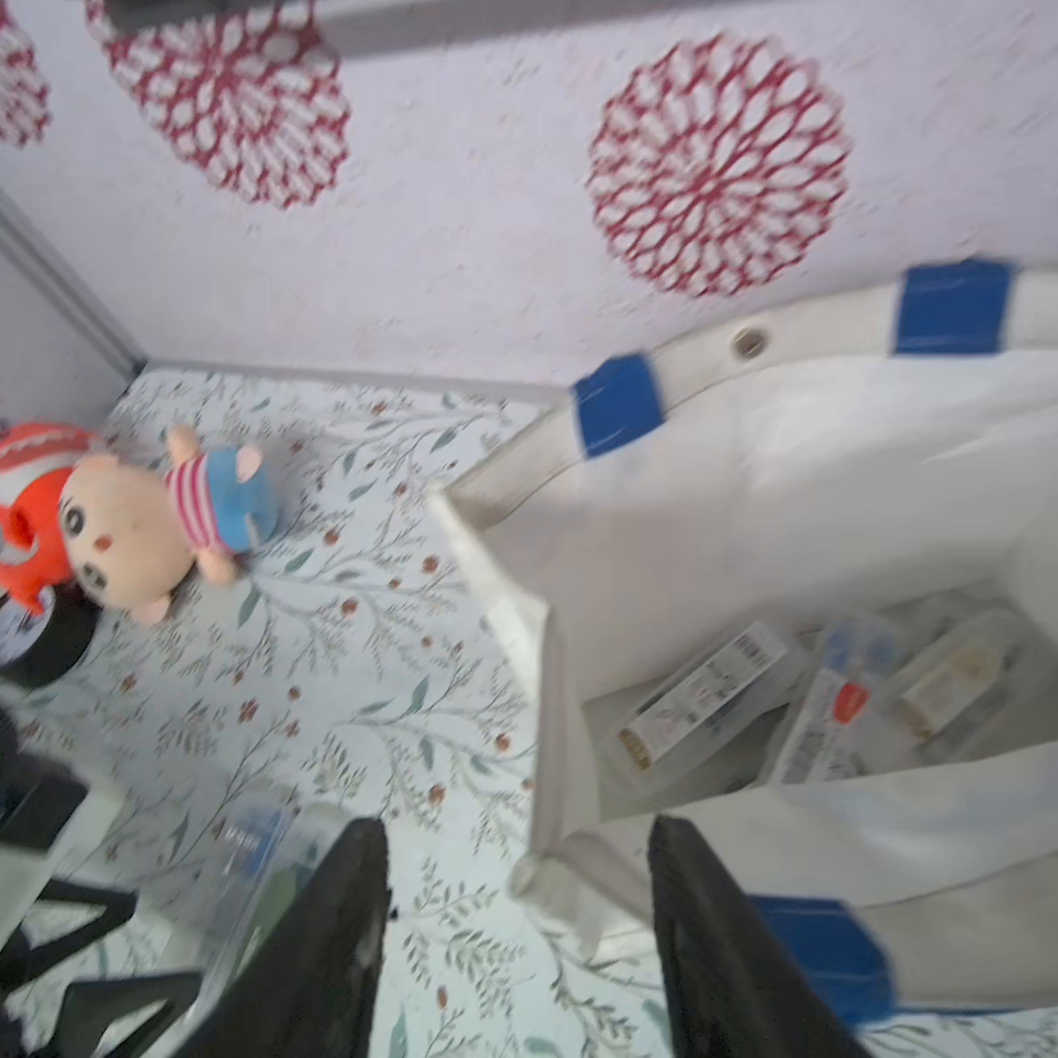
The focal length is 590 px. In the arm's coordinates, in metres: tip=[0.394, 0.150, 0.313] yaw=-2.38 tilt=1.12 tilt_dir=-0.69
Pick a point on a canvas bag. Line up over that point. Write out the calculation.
Canvas bag: pixel (871, 478)
Spot straight below the gripper: (589, 904)
Gap right in the picture ~ 0.143 m
Gap up in the picture ~ 0.184 m
Picture right, in the arm's axes = (cos(yaw), sin(yaw)) = (cos(-2.38), sin(-2.38)) = (-0.724, -0.690)
Picture up, in the arm's axes = (-sin(yaw), cos(yaw)) = (0.690, -0.724)
Move = gap right * picture right + gap up * picture up = 0.143 * (-0.724, -0.690) + 0.184 * (0.690, -0.724) = (0.023, -0.232) m
Target = tip + move = (0.394, 0.150) + (0.023, -0.232) = (0.417, -0.082) m
Distance to move = sqrt(0.023**2 + (-0.232)**2) = 0.233 m
Lined up to begin with (within 0.02 m)? 0.233 >= 0.02, so no
